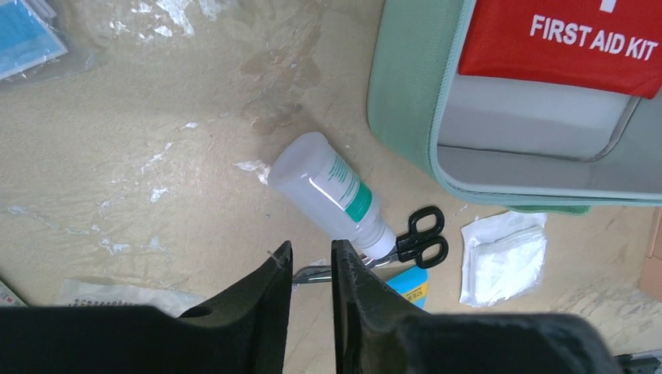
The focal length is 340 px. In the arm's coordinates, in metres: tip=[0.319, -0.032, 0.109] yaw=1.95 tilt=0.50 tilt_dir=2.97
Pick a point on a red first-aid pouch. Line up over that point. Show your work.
Red first-aid pouch: pixel (582, 43)
Where the gripper would land: (295, 195)
Offset right in the image ≈ 0.202 m
Offset up in the image ≈ 0.084 m
Image right, in the arm's axes = (cos(yaw), sin(yaw)) = (cos(1.95), sin(1.95)) = (-0.370, 0.929)
Image up, in the arm's axes = (-sin(yaw), cos(yaw)) = (-0.929, -0.370)
Move = offset right × image right + offset up × image up = 0.202 × (-0.370, 0.929) + 0.084 × (-0.929, -0.370) = (-0.153, 0.157) m
New position = tip + move = (0.319, -0.032) + (-0.153, 0.157) = (0.166, 0.125) m
Length of the move = √((-0.153)² + 0.157²) = 0.219 m
Lined up to begin with (within 0.02 m)? 0.219 ≥ 0.02, so no
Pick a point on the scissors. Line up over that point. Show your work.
Scissors: pixel (414, 241)
Where the gripper would land: (295, 195)
Offset right in the image ≈ 0.107 m
Offset up in the image ≈ -0.075 m
Image right, in the arm's axes = (cos(yaw), sin(yaw)) = (cos(1.95), sin(1.95)) = (-0.370, 0.929)
Image up, in the arm's axes = (-sin(yaw), cos(yaw)) = (-0.929, -0.370)
Move = offset right × image right + offset up × image up = 0.107 × (-0.370, 0.929) + (-0.075) × (-0.929, -0.370) = (0.030, 0.127) m
New position = tip + move = (0.319, -0.032) + (0.030, 0.127) = (0.349, 0.095) m
Length of the move = √(0.030² + 0.127²) = 0.130 m
Lined up to begin with (within 0.02 m)? 0.130 ≥ 0.02, so no
